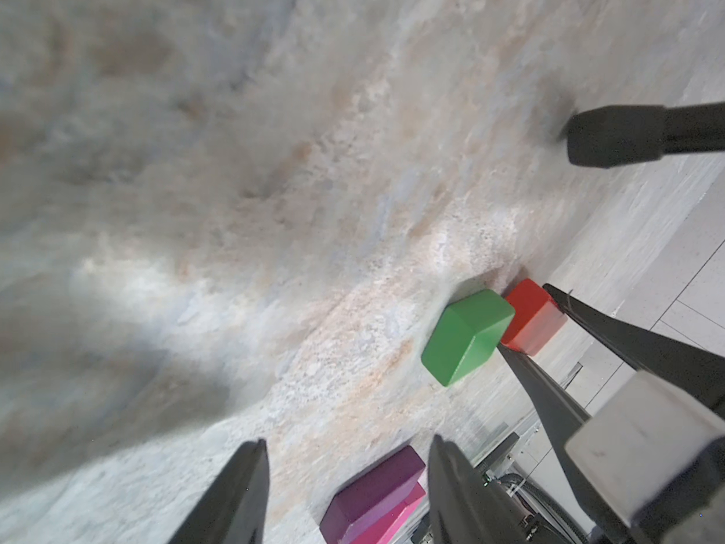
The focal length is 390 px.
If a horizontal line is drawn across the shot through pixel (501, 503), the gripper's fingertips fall above it.
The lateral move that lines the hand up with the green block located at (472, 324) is 4.4 centimetres to the right.
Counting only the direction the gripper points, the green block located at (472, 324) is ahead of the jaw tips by 5.0 centimetres.
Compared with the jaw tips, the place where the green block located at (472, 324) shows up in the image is higher.
